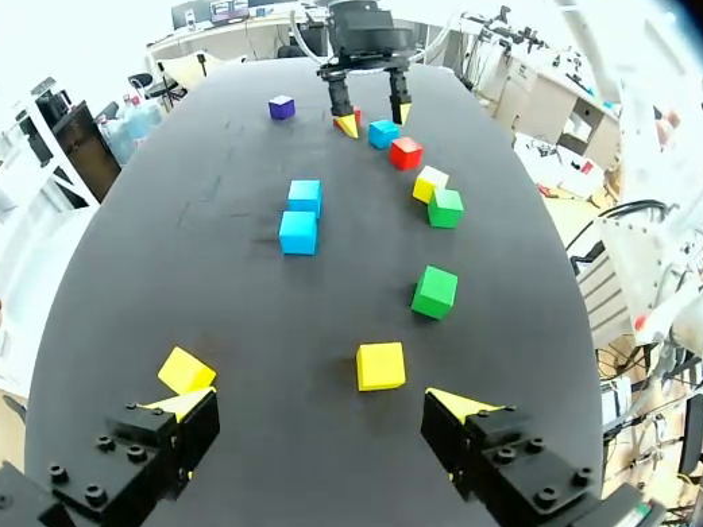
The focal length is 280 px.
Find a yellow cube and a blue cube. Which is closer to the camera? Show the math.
Yellow cube: at (379, 360), depth ~ 19.4 cm
Blue cube: at (298, 228), depth ~ 25.2 cm
Comparison: 19.4 < 25.2
Answer: yellow cube
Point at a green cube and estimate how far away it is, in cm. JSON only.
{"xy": [436, 286], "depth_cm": 22.0}
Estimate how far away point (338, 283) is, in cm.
25.7
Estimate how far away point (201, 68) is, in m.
1.327
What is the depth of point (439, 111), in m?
0.423
